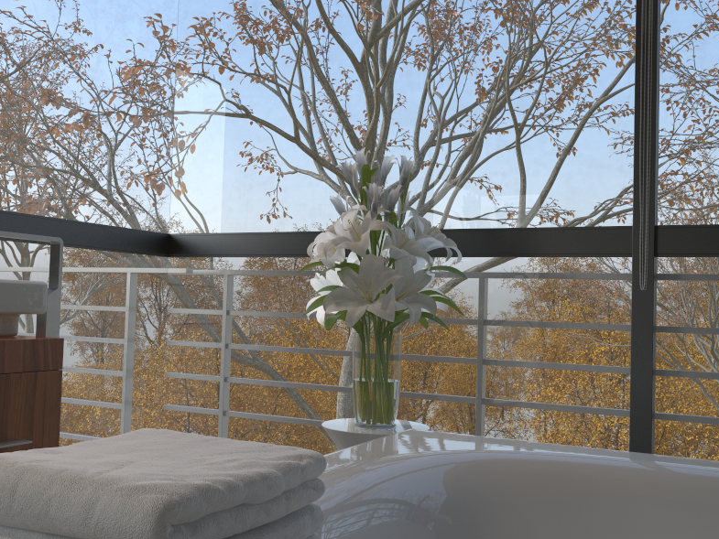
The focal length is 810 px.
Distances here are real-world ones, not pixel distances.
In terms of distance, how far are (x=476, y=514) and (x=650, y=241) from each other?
1.12 meters

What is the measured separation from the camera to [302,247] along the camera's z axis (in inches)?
117

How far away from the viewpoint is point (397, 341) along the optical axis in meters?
2.27

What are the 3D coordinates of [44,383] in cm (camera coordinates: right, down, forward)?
(-81, 29, 208)

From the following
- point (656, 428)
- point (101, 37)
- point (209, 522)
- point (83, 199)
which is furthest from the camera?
point (656, 428)

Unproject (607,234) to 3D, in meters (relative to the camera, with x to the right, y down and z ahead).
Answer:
(0.76, -0.11, 2.48)

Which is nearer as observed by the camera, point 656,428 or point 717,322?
point 717,322

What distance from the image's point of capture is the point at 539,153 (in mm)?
4548

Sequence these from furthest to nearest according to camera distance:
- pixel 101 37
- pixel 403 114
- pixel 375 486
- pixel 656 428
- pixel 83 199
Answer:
1. pixel 656 428
2. pixel 83 199
3. pixel 101 37
4. pixel 403 114
5. pixel 375 486

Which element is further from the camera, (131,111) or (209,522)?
(131,111)

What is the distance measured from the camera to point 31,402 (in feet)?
6.72

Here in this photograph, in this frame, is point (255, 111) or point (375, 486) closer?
point (375, 486)

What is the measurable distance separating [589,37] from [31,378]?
11.9 ft

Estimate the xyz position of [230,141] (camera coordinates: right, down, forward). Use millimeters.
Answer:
(-910, -904, 5713)

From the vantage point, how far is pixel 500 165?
4712mm

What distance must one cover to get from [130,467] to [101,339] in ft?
23.7

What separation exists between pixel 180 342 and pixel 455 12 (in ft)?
41.1

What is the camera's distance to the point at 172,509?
0.77 meters

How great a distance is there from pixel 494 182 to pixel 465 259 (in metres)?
0.47

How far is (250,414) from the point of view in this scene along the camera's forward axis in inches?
288

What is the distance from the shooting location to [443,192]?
16.2m

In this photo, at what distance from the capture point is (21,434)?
79.5 inches

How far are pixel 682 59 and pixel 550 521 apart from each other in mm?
3360
